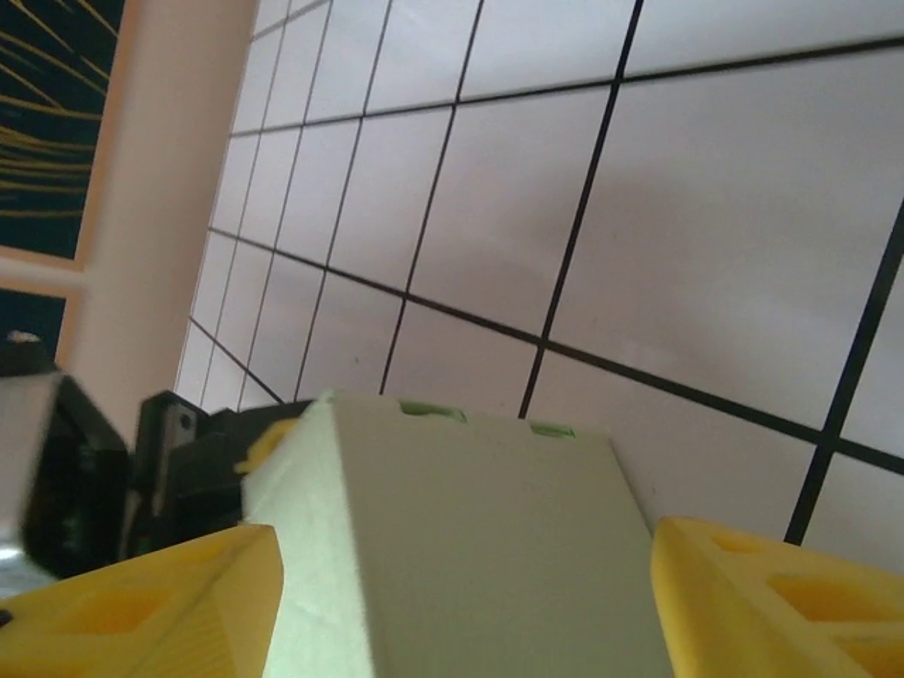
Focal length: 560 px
What is the distance that the fingertips are from the box located at <466, 524>? Tell me briefly.
From the fingertips, the distance to the box located at <466, 524> comes to 0.034 metres.
